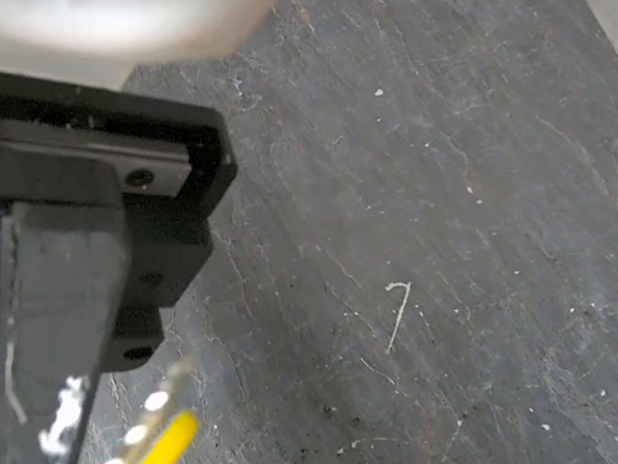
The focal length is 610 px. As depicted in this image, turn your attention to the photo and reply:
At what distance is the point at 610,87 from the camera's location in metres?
0.772

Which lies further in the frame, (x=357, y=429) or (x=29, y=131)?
(x=357, y=429)

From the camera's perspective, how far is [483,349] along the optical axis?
55.3 centimetres

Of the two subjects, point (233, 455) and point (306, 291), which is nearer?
point (233, 455)

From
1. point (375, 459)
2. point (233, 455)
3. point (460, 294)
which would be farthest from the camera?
point (460, 294)

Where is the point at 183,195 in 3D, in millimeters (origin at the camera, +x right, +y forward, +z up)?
(-32, 149, 8)

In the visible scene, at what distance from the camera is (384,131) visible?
25.01 inches

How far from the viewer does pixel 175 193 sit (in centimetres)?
14.8

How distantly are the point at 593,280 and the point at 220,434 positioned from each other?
392 mm

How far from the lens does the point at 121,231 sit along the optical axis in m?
0.113

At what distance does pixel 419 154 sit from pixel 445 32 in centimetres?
17.4

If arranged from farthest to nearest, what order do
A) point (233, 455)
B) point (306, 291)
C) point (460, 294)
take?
point (460, 294) > point (306, 291) > point (233, 455)

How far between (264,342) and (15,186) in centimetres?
39.7

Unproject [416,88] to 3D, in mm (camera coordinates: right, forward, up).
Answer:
(105, 676, 139)

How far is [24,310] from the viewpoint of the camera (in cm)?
9.8

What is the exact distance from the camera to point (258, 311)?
0.501 m

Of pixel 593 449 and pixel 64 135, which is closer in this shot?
pixel 64 135

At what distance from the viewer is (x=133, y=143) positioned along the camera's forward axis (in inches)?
5.31

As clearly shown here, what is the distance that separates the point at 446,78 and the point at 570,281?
9.26 inches

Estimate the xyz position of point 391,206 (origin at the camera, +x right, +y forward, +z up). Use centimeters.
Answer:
(7.1, 59.4, 2.0)

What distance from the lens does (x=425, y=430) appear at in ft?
1.642

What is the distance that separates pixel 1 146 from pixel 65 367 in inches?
1.61

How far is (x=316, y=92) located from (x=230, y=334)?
0.264m
